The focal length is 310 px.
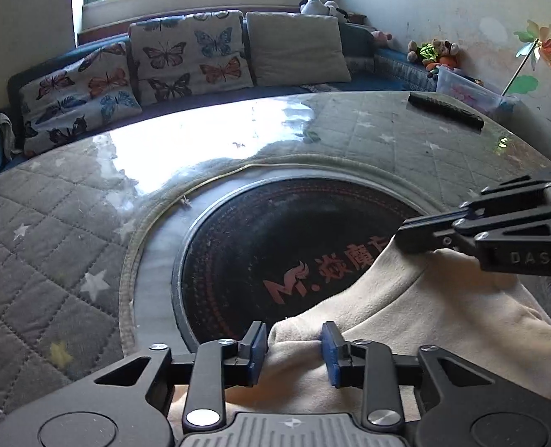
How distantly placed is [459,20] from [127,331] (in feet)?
7.15

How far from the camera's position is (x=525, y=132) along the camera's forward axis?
1215mm

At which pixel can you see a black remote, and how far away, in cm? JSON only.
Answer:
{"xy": [446, 110], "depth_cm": 52.0}

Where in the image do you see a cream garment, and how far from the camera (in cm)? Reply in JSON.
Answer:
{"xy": [438, 316], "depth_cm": 15.9}

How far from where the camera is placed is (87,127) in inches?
45.57

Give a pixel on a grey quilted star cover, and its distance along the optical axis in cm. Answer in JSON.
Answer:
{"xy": [42, 253], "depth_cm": 21.9}

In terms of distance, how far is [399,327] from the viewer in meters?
0.15

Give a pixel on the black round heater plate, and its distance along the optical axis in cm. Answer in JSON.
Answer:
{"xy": [275, 253], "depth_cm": 23.2}

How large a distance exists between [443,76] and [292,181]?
63.38 inches

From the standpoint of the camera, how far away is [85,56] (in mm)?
1220

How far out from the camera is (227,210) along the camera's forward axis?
0.27 meters

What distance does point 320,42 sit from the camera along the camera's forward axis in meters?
1.65

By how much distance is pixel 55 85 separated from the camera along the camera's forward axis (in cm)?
112.9

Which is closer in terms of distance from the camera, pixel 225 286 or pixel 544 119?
pixel 225 286

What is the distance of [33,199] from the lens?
0.908ft

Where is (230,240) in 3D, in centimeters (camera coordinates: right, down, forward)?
(-3.5, 1.3, 24.1)

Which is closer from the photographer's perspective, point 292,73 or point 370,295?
point 370,295

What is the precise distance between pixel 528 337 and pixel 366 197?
0.20 metres

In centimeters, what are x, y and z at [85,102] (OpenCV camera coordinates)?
(-90.2, -59.4, 118.7)

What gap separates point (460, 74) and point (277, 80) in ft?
3.48

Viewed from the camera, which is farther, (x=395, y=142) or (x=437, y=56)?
(x=437, y=56)
